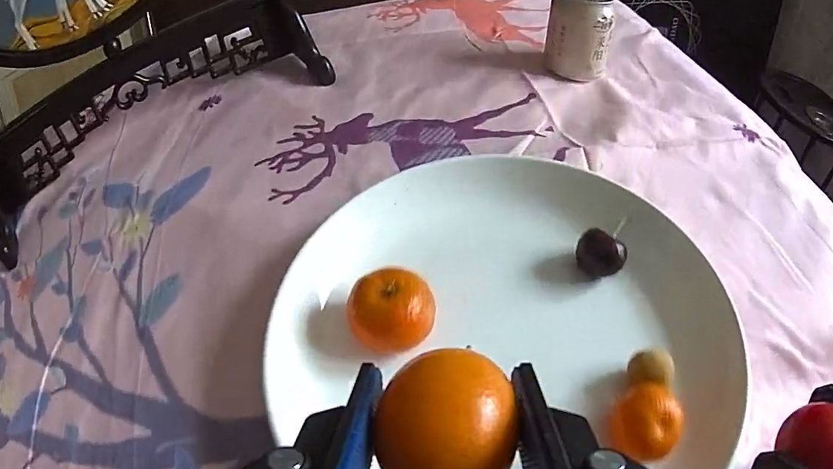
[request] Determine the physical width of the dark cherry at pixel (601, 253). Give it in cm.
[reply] About 3.1 cm.
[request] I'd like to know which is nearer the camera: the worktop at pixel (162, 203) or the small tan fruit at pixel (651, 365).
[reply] The small tan fruit.
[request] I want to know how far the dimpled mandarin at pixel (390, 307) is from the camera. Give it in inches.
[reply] About 8.7 in.
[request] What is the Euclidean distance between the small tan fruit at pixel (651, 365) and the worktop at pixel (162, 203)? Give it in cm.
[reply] About 36.0 cm.
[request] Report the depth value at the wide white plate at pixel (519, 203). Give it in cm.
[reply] About 29.4 cm.
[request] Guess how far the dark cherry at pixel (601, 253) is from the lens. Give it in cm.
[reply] About 25.5 cm.
